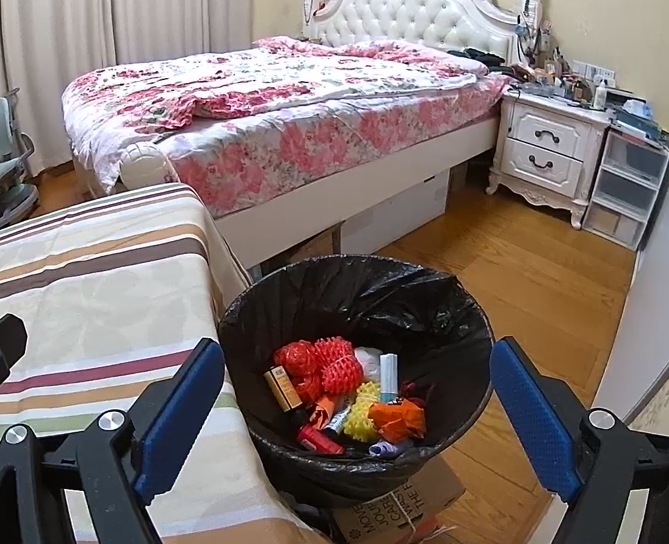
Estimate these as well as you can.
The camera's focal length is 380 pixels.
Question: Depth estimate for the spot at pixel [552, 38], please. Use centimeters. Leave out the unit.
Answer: 151.7

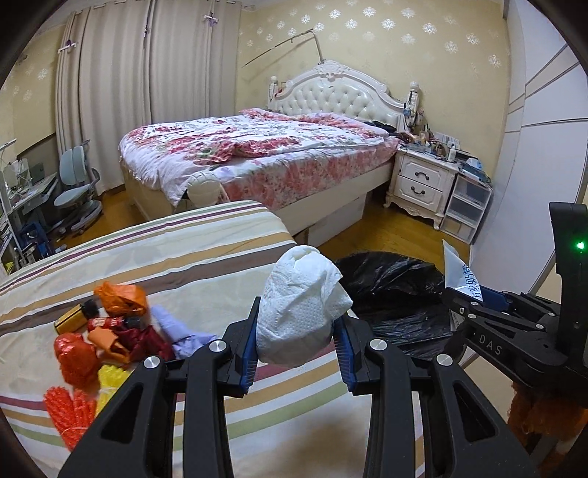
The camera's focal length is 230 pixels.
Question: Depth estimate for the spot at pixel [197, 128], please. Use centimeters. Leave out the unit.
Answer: 149.3

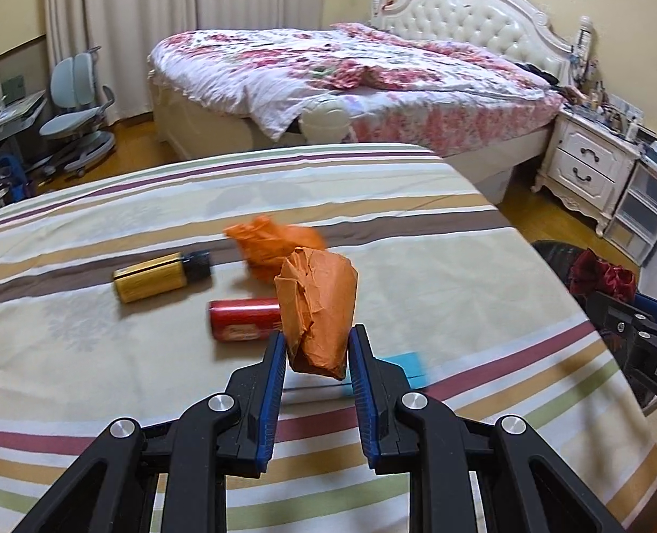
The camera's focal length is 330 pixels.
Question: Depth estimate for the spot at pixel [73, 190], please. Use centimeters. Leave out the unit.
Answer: 31.4

